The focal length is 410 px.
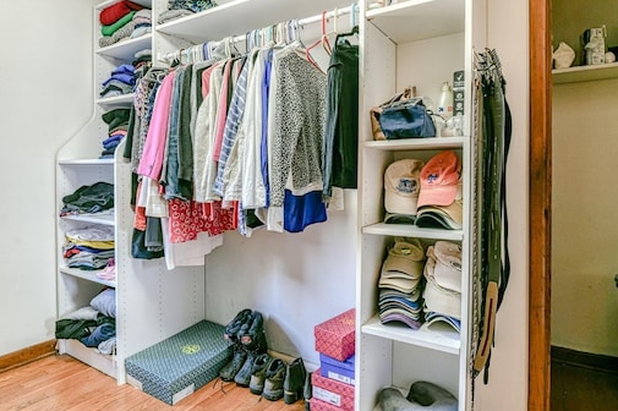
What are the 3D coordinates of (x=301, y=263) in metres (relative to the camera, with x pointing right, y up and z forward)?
(-0.04, -0.31, 2.23)

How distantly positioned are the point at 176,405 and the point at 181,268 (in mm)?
766

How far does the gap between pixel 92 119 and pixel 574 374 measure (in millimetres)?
3201

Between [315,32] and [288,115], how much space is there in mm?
674

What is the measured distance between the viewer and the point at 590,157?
239 cm

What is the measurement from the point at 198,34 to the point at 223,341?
5.77 feet

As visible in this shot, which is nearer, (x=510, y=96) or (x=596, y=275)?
(x=510, y=96)

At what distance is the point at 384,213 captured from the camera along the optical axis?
170cm

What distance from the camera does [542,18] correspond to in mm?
1582

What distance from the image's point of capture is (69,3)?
7.96ft

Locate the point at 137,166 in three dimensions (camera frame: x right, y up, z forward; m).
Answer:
(-0.82, 0.18, 1.91)

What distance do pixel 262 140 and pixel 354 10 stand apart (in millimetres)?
625

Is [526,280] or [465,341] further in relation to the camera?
[526,280]

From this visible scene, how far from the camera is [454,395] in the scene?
5.77 feet

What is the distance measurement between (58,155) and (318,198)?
176 centimetres

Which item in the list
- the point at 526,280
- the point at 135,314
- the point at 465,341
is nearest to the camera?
the point at 465,341

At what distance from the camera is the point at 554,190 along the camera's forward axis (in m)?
2.50

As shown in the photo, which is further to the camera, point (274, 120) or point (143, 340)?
point (143, 340)

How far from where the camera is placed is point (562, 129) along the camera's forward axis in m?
2.44

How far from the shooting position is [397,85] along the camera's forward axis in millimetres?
1828

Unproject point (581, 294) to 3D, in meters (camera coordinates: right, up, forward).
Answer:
(1.55, -0.50, 2.47)

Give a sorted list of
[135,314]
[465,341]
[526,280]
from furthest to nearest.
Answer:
[135,314] → [526,280] → [465,341]

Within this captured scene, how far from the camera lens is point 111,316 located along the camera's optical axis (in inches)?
90.1
